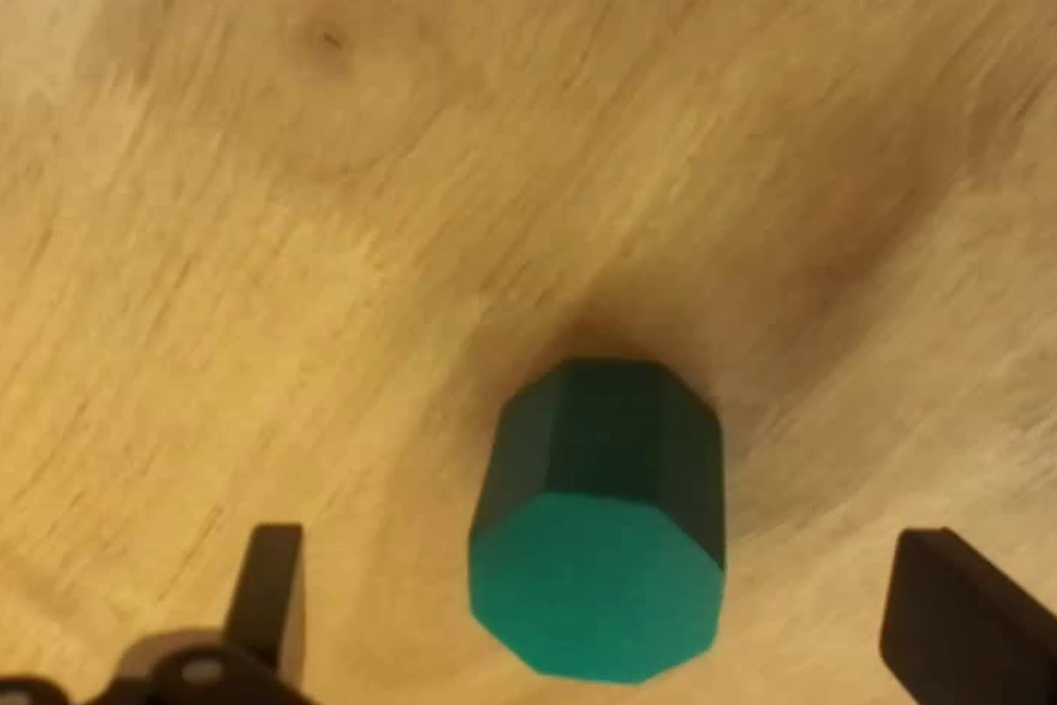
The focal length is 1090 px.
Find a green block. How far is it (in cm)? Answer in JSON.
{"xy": [598, 533], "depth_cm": 15.3}
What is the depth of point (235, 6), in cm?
16.0
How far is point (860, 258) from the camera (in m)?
0.162
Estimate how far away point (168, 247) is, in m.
0.186
